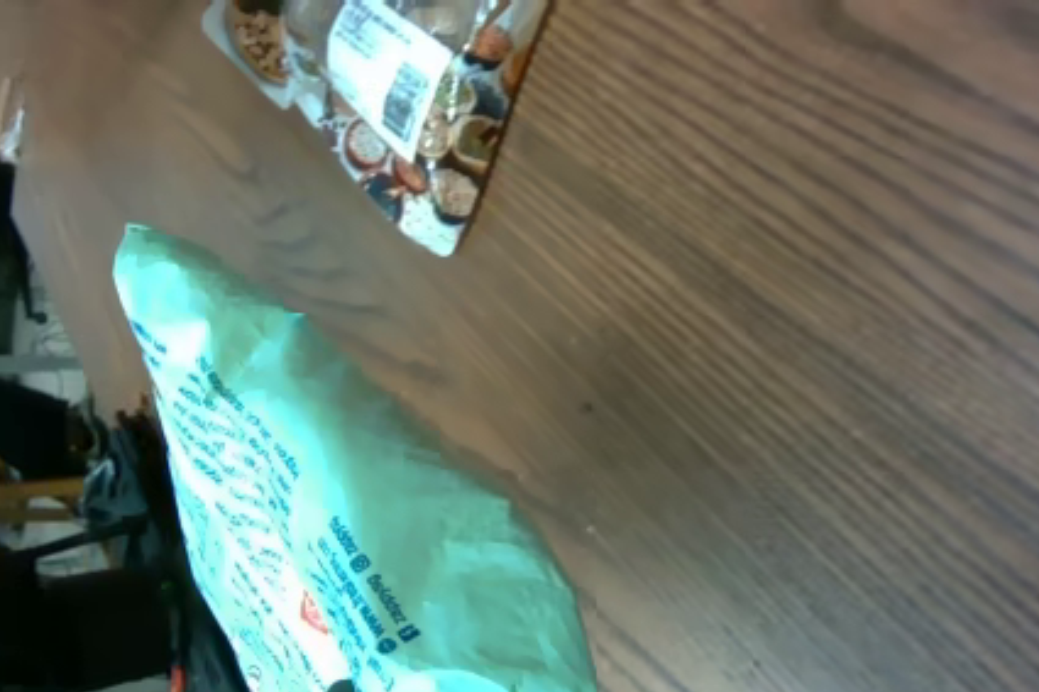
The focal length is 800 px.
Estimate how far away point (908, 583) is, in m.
0.179
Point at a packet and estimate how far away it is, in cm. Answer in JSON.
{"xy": [377, 573], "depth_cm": 9.0}
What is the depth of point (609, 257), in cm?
23.8
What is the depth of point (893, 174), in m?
0.177
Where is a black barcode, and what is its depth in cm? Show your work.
Position in the image: (409, 86)
Edges: (391, 133), (416, 69)
Size in pixels = √((416 − 391)² + (133 − 69)²) = 69 px
True size ≈ 2.2 cm
Depth = focal length × true size ÷ size in pixels = 800 × 2.2 ÷ 69 = 25.5 cm
